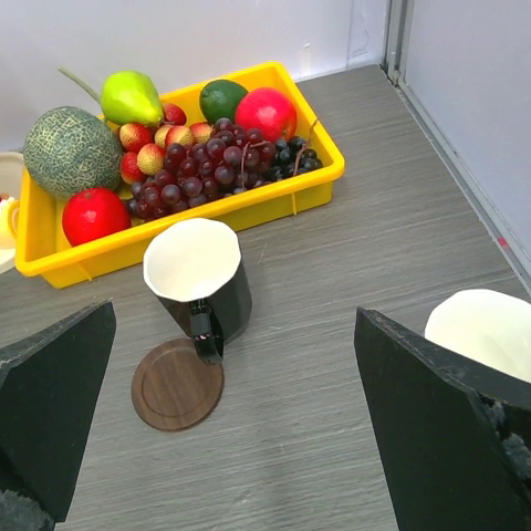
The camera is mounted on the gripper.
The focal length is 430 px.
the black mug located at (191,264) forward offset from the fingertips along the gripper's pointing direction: 15.6 centimeters.
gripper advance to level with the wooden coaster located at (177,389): 8.8 centimeters.
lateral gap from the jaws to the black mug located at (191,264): 3.8 centimeters left.
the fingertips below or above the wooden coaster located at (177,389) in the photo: Above.
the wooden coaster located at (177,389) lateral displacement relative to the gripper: 5.5 centimeters left.
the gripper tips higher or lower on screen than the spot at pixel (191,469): Higher.
